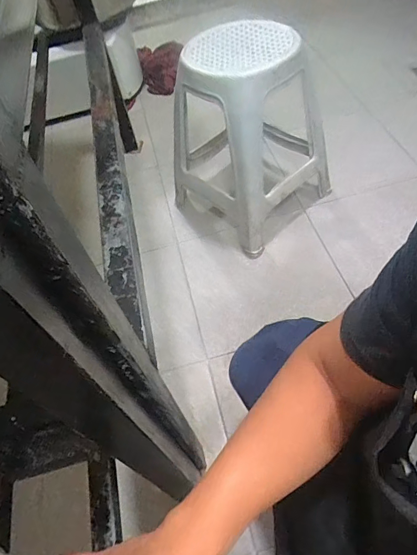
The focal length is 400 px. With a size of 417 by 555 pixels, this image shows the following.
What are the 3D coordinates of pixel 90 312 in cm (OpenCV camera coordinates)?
(-9.7, 2.9, 33.0)

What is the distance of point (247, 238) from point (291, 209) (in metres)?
0.224

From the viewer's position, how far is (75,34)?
4.404ft

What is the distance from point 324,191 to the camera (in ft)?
3.988

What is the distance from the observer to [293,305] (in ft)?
3.438

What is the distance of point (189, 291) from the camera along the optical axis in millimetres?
1079

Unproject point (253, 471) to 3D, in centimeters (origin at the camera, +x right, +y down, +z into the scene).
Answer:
(4.3, 18.7, 38.6)

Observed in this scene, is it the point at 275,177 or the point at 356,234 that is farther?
the point at 275,177

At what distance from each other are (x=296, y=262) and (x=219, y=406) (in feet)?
1.443

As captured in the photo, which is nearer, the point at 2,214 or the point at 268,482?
the point at 2,214

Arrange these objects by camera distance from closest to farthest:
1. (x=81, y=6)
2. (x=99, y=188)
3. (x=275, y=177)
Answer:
(x=99, y=188)
(x=81, y=6)
(x=275, y=177)

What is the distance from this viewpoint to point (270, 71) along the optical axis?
87.0 cm

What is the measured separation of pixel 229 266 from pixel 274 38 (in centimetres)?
56.2

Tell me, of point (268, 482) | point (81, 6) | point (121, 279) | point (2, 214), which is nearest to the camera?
point (2, 214)

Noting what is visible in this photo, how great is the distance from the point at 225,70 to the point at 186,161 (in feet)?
1.380

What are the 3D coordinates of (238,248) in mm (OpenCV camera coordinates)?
(83, -80, 1119)

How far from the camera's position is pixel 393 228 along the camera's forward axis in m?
1.132

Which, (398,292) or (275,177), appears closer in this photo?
(398,292)

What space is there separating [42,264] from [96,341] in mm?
114

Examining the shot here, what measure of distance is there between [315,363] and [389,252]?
823 millimetres

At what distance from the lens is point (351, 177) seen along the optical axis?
135.8 centimetres

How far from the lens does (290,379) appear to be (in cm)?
40.8

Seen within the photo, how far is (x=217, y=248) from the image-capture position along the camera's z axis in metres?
1.141
